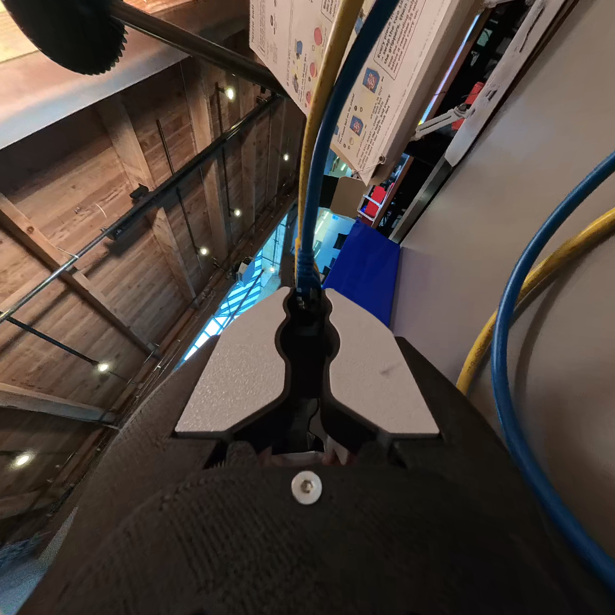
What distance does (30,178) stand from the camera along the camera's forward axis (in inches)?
85.85

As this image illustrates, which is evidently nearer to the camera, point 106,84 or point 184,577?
point 184,577

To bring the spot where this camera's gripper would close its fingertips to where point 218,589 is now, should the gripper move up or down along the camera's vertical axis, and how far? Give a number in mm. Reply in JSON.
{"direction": "down", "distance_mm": 50}

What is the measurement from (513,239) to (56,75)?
6.631ft

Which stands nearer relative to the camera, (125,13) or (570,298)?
(570,298)

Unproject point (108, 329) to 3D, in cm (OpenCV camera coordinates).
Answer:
(-293.6, 31.8, 380.0)

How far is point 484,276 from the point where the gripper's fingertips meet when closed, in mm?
131

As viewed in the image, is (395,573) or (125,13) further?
(125,13)

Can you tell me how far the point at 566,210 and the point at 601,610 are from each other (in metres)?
0.140

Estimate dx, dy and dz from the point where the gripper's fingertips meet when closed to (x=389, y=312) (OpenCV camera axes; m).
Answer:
(0.117, 0.015, 0.221)

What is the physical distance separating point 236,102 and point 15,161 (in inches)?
129.62

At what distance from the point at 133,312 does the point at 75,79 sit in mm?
3526

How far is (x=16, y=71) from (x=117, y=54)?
1090 mm

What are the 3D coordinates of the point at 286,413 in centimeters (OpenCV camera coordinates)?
(-0.6, 3.1, 7.5)

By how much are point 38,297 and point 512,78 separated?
3.867 metres

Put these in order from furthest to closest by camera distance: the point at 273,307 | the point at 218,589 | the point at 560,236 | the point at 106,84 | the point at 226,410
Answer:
the point at 106,84, the point at 560,236, the point at 273,307, the point at 226,410, the point at 218,589

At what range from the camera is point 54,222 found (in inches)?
98.66

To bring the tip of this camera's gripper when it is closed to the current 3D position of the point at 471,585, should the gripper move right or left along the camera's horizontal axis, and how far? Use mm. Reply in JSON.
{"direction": "right", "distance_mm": 25}

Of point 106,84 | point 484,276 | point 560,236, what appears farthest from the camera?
point 106,84

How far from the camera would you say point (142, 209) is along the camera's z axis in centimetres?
290.8

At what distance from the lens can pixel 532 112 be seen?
227mm

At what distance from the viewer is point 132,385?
186.87 inches

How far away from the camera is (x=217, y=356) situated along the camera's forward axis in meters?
0.085

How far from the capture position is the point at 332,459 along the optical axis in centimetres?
18.2

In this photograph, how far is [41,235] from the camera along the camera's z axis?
2194 millimetres

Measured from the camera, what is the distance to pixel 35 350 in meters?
2.902

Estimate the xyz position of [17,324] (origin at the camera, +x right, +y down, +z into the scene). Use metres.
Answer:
(-2.841, 0.168, 2.524)
